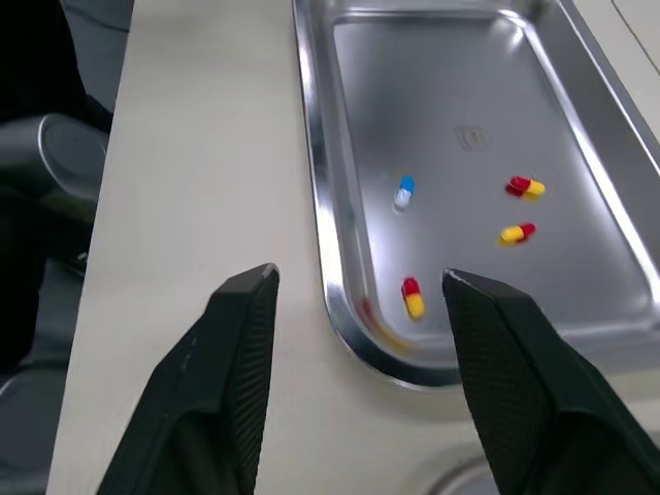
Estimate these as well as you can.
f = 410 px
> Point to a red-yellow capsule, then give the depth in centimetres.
(x=413, y=297), 21.1cm
